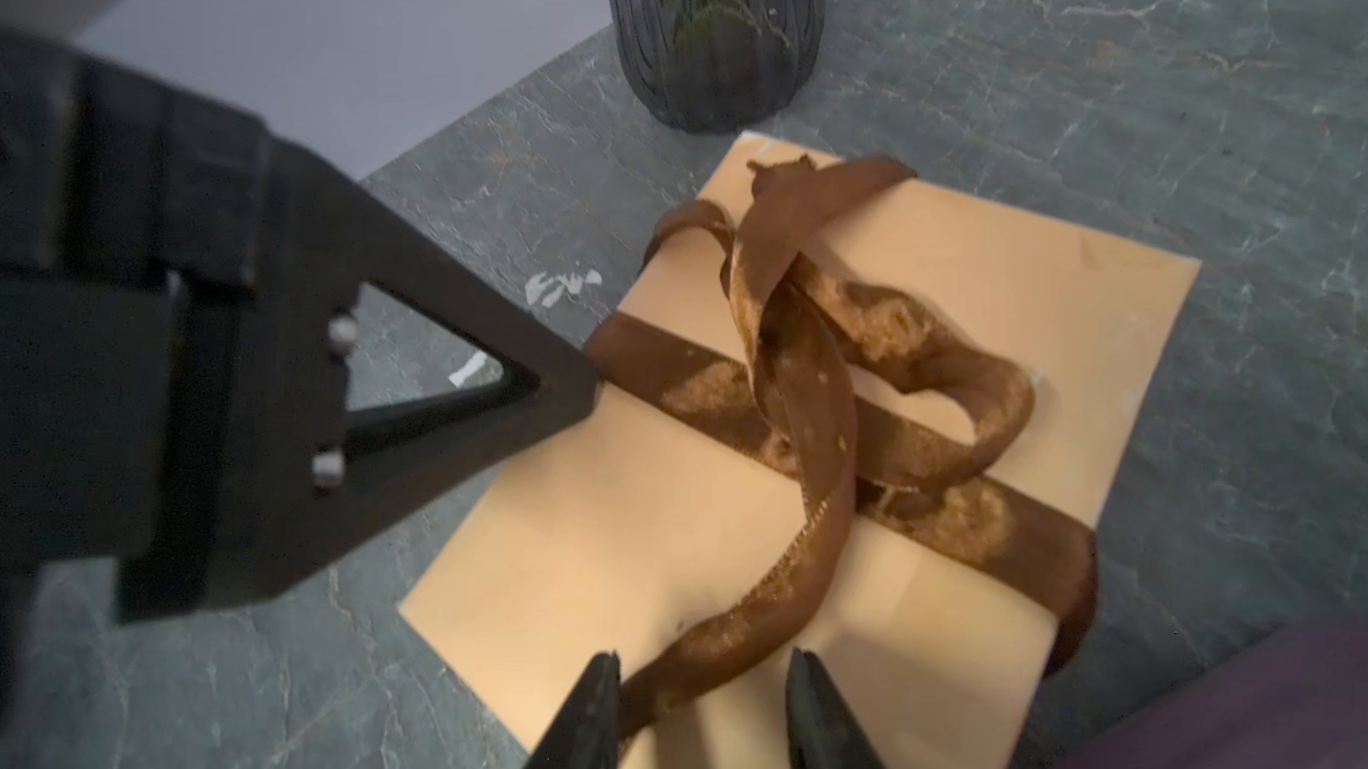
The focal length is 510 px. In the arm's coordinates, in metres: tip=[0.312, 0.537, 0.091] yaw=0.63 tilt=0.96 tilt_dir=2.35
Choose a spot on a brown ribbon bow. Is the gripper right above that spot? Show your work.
Brown ribbon bow: at (817, 395)
Where the gripper would land: (705, 686)
Offset right in the picture: about 0.026 m
Offset up in the picture: about 0.054 m
Picture right, in the arm's axes = (cos(yaw), sin(yaw)) = (cos(0.63), sin(0.63)) = (0.808, 0.589)
Picture up, in the arm's axes = (-sin(yaw), cos(yaw)) = (-0.589, 0.808)
Move = offset right * picture right + offset up * picture up = 0.026 * (0.808, 0.589) + 0.054 * (-0.589, 0.808) = (-0.011, 0.059) m
New position = tip + move = (0.312, 0.537) + (-0.011, 0.059) = (0.301, 0.596) m
Distance to move = sqrt((-0.011)^2 + 0.059^2) = 0.060 m
Lined up (within 0.02 m)? 0.060 >= 0.02, so no
